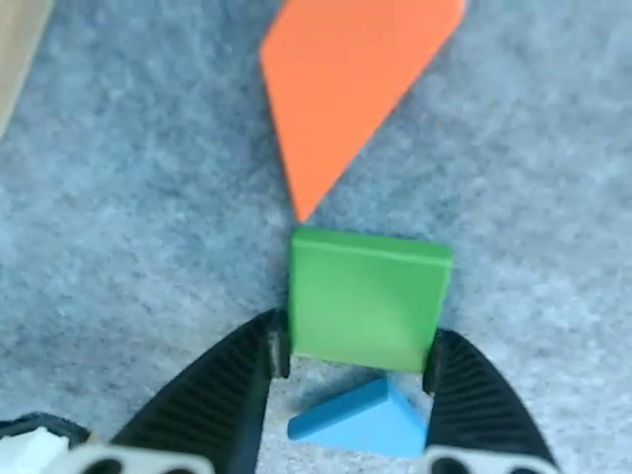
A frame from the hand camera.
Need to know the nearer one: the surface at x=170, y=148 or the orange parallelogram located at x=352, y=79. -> The closer one is the orange parallelogram located at x=352, y=79.
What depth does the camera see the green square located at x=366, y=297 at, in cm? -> About 11.5 centimeters.
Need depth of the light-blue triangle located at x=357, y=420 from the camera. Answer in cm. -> Around 14.5 centimeters.
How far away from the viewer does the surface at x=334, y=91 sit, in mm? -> The surface at x=334, y=91 sits about 87 millimeters away.
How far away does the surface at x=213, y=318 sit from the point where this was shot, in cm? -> Somewhere near 13.7 centimeters.
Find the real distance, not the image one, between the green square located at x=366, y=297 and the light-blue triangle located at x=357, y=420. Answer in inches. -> Roughly 2.1 inches in a straight line.
